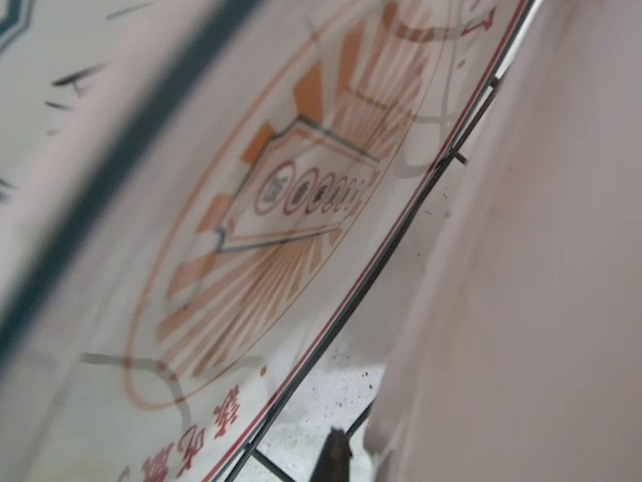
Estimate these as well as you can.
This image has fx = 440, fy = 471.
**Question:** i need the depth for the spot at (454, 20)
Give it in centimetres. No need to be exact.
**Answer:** 11

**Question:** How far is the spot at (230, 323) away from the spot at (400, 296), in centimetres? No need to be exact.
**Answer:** 10

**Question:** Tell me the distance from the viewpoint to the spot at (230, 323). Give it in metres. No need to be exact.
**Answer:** 0.11

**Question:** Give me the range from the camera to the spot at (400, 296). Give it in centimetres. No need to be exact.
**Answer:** 20

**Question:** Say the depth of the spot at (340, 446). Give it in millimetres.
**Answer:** 89

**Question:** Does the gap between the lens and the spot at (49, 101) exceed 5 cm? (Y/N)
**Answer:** Y

